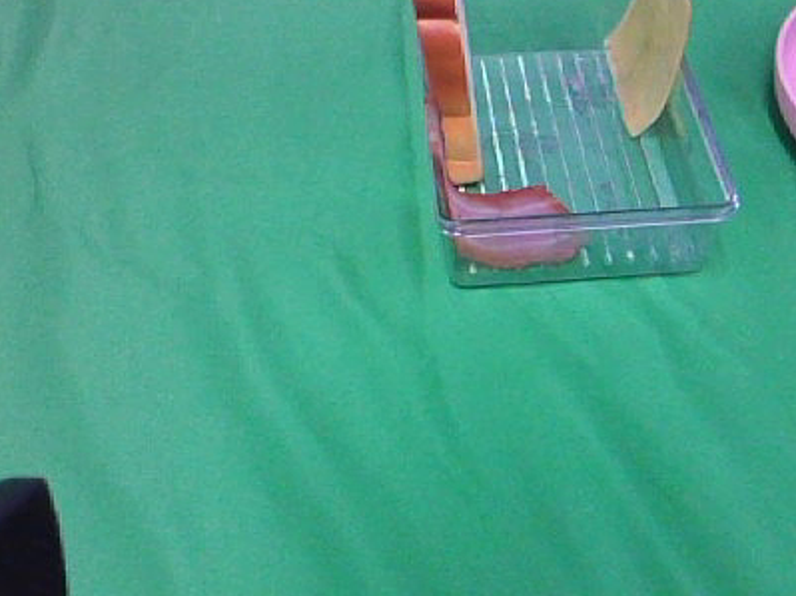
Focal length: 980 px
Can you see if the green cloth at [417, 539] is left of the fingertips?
yes
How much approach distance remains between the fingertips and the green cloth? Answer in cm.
21.8 cm
